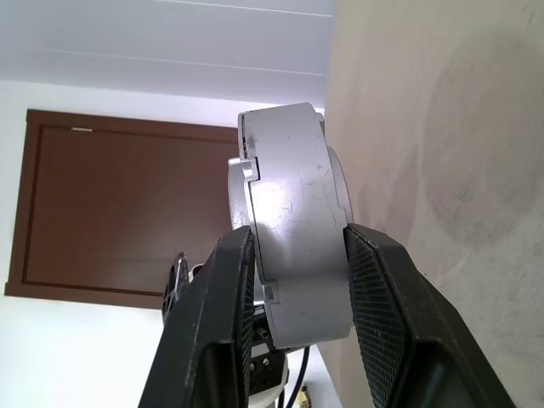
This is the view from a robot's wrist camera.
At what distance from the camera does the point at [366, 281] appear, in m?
0.080 m
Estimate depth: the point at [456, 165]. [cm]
16.7 cm
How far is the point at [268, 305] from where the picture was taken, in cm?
10.0 cm
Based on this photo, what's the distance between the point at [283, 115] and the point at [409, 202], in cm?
13.6 cm
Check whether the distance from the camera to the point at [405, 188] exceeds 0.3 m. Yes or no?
no
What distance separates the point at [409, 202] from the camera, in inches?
8.6 in
